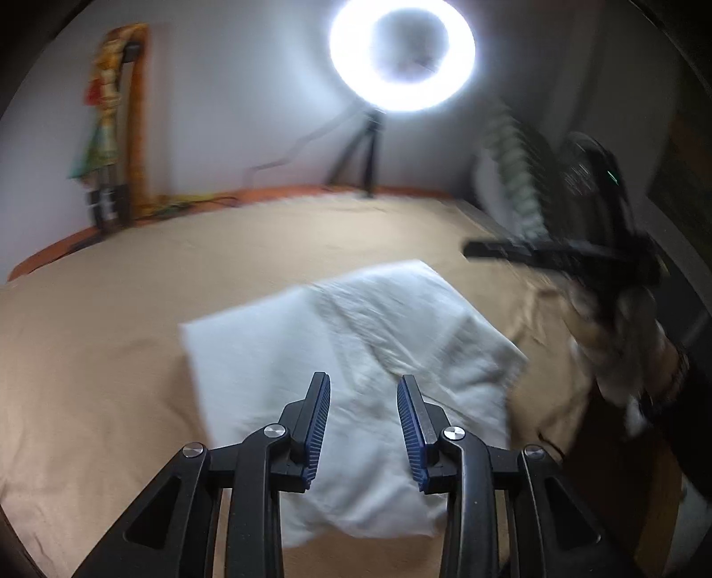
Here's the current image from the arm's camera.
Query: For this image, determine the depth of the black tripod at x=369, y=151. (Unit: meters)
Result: Roughly 0.487 m.
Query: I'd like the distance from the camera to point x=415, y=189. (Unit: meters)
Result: Roughly 0.731 m from the viewpoint.
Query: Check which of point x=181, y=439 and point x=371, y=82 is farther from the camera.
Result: Point x=371, y=82 is the more distant one.
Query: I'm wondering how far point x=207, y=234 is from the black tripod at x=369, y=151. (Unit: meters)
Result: They're about 0.353 m apart.
